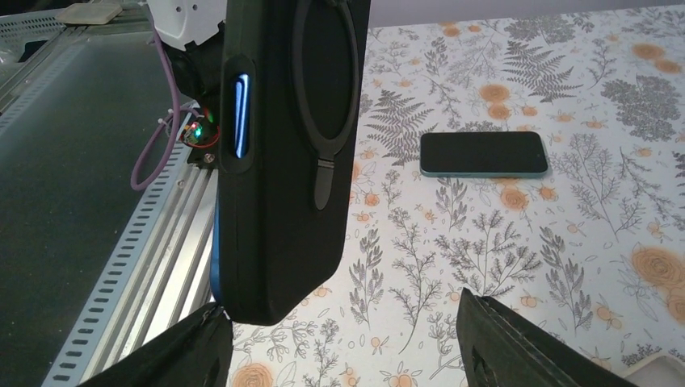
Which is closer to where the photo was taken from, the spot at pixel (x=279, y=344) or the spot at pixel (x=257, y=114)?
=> The spot at pixel (x=257, y=114) is the nearer one.
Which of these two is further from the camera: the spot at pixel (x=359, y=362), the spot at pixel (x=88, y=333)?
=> The spot at pixel (x=88, y=333) is the more distant one.
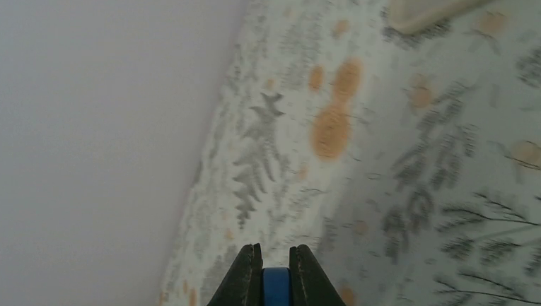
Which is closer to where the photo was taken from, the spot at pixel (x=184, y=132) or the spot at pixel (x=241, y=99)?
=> The spot at pixel (x=241, y=99) is the nearer one.
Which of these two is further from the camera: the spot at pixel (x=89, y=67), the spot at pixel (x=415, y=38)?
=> The spot at pixel (x=89, y=67) is the more distant one.
